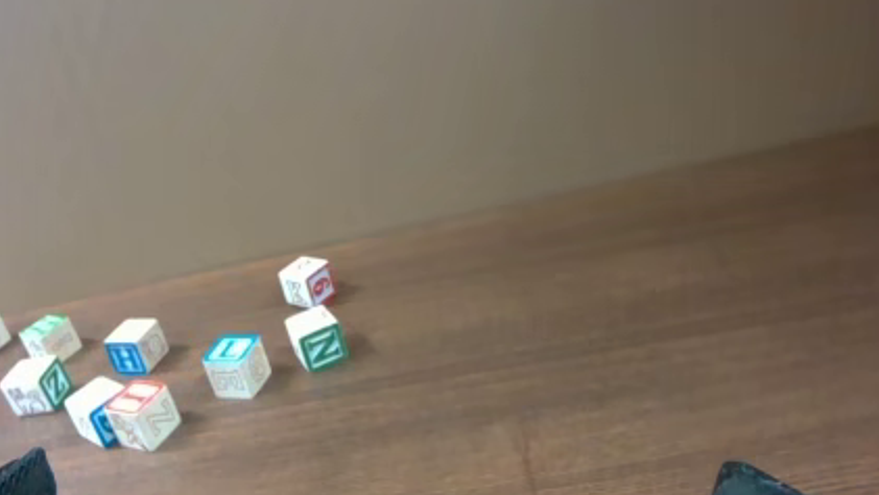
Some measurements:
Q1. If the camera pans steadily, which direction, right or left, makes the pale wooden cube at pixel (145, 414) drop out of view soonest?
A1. Right

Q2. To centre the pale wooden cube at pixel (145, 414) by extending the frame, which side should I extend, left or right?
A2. Left

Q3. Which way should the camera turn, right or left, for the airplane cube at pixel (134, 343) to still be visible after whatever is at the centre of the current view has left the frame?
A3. Left

